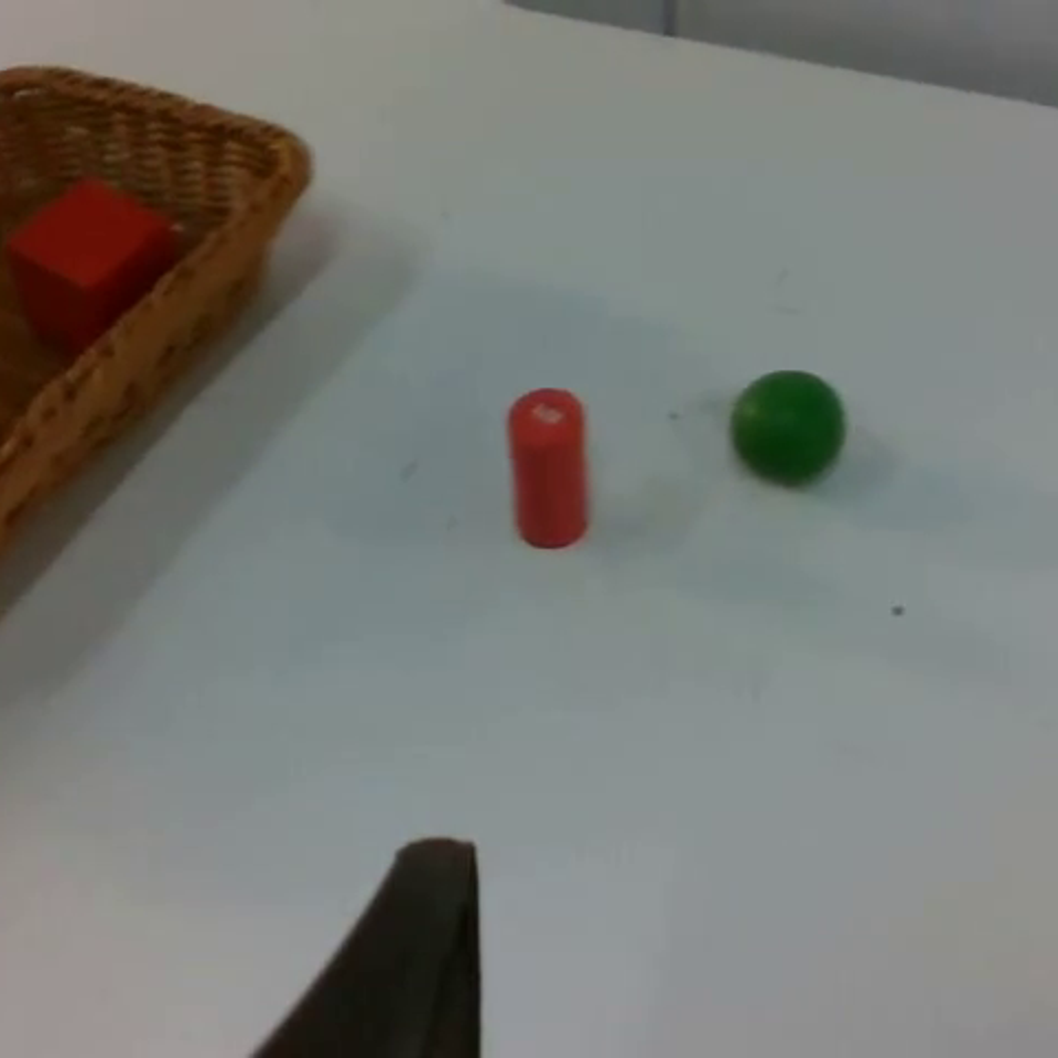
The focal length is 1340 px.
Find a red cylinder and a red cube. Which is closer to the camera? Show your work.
Red cylinder: pixel (543, 424), depth ≈ 48.3 cm
Red cube: pixel (98, 247), depth ≈ 56.2 cm
Comparison: 48.3 < 56.2
Closer to the camera: red cylinder
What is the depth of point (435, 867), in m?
0.108
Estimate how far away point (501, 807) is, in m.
0.450
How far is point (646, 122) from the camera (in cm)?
72.0
